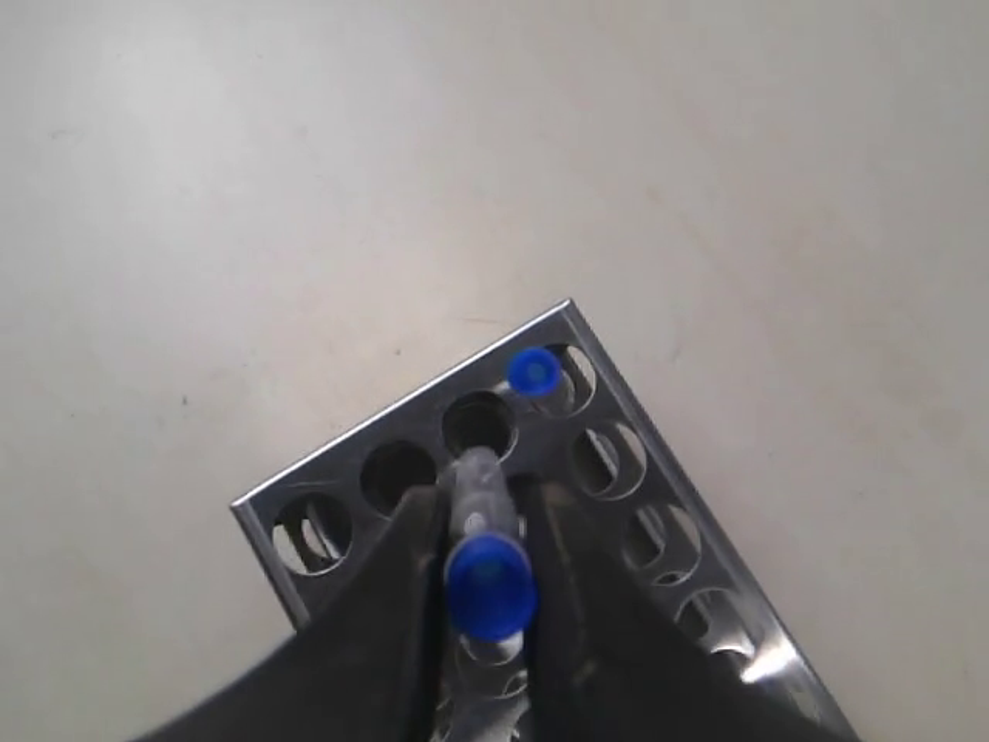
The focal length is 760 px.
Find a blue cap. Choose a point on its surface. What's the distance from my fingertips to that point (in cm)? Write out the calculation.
Where the fingertips would meet: at (489, 542), depth ≈ 12.0 cm
Blue cap: at (489, 572), depth ≈ 9.9 cm
Ahead = object depth - fingertip depth = 9.9 - 12.0 = -2.1 cm
Right of the fingertips ≈ 0.0 cm
Down from the fingertips ≈ -0.2 cm
Straight-line distance = sqrt(ahead^2 + right^2 + down^2) = sqrt((-2.1)^2 + 0.0^2 + (-0.2)^2) = 2.1 cm
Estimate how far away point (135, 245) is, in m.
0.306
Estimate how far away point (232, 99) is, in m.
0.320
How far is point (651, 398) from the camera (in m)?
0.299
